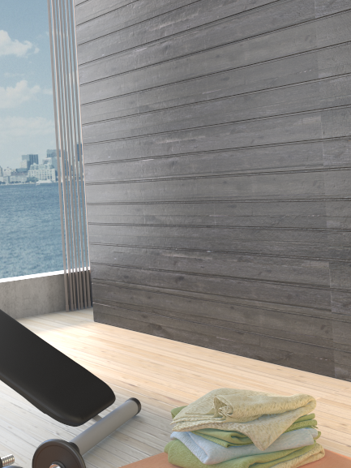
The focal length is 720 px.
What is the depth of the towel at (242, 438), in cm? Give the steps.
Edge pixels: (171, 414), (316, 421)
Physical size ≈ 45.9 cm
Apparent size = sqrt((316 - 171)^2 + (421 - 414)^2) = 145 px
Distance from the camera = focal length * physical size / apparent size = 720 * 45.9 / 145 = 227.9 cm
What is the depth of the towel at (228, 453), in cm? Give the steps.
Edge pixels: (171, 438), (318, 436)
Physical size ≈ 46.0 cm
Apparent size = sqrt((318 - 171)^2 + (438 - 436)^2) = 147 px
Distance from the camera = focal length * physical size / apparent size = 720 * 46.0 / 147 = 225.3 cm
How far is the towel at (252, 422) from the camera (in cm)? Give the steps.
Edge pixels: (172, 429), (315, 404)
Physical size ≈ 45.4 cm
Apparent size = sqrt((315 - 172)^2 + (429 - 404)^2) = 145 px
Distance from the camera = focal length * physical size / apparent size = 720 * 45.4 / 145 = 225.4 cm
